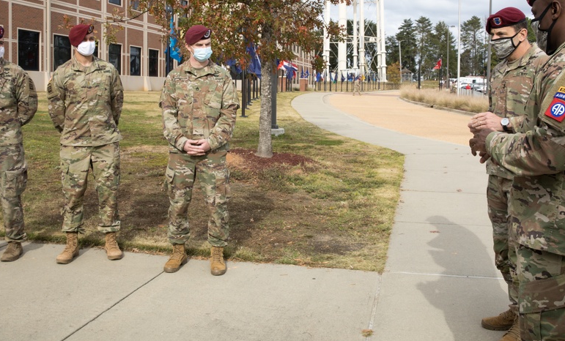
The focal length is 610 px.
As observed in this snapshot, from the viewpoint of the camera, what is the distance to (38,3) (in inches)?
1273

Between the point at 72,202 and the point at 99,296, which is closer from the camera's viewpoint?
the point at 99,296

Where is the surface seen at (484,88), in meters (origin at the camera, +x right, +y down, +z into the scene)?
(16.30, -6.67, 49.32)

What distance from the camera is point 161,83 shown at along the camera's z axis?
145 ft

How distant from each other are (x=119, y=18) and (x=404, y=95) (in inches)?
1421

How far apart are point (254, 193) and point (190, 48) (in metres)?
3.65

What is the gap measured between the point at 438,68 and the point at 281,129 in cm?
5189

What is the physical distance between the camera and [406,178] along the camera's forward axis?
10.2m

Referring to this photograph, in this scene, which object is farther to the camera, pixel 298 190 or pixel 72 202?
pixel 298 190

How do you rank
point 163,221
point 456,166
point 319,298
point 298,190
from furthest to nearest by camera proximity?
point 456,166, point 298,190, point 163,221, point 319,298

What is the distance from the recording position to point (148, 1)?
387 inches

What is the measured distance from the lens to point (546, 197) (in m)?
2.57

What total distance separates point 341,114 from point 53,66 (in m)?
17.5

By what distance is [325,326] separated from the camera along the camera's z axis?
14.0 feet

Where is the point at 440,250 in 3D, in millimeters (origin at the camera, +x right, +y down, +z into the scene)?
(1565, 796, 6110)

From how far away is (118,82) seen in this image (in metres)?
6.04

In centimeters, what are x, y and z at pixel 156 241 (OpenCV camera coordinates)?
(-128, 72, 625)

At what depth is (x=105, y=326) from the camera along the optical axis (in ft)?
13.9

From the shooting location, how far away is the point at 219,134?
519 cm

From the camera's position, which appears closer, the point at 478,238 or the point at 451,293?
the point at 451,293

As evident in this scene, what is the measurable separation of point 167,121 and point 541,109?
3.50 metres

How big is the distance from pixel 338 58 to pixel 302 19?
2331 inches

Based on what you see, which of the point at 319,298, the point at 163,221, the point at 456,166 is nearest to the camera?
the point at 319,298
